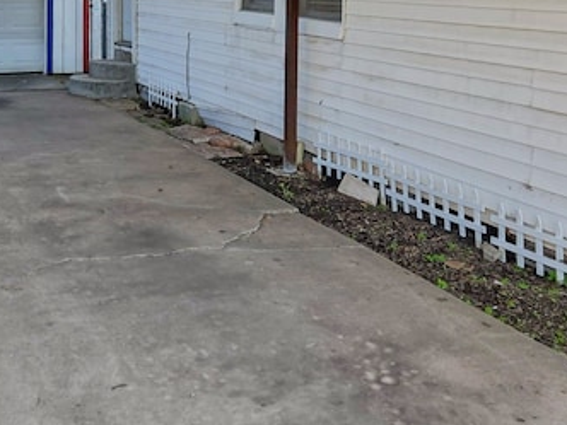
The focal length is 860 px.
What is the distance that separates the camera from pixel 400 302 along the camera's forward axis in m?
4.33

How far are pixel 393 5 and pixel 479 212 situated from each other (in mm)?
1622

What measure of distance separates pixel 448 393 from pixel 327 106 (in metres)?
3.78

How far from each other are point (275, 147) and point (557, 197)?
3.33 meters

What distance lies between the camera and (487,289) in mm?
4657

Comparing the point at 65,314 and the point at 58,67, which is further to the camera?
the point at 58,67

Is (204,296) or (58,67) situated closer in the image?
(204,296)

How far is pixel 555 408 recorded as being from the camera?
3.35 meters

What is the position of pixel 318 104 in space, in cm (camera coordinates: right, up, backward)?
(28, 87, -697)

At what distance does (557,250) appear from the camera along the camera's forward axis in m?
4.76

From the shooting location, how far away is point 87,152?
7.54 m

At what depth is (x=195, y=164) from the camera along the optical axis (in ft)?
23.9

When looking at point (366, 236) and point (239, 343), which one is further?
point (366, 236)

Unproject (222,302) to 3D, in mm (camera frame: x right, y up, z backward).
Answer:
(-297, -437, -4209)

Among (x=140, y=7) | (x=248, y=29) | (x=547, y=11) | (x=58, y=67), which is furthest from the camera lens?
(x=58, y=67)

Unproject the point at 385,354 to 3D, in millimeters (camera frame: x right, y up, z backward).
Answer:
(420, -591, -3733)

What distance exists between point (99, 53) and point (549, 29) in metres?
9.92

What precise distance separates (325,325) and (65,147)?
14.6ft

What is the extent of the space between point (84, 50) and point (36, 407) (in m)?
10.5

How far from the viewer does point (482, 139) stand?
5280mm

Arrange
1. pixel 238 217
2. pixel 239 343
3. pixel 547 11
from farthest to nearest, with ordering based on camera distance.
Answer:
1. pixel 238 217
2. pixel 547 11
3. pixel 239 343

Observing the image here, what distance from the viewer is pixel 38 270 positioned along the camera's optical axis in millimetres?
4532

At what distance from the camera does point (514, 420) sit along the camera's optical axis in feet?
10.6
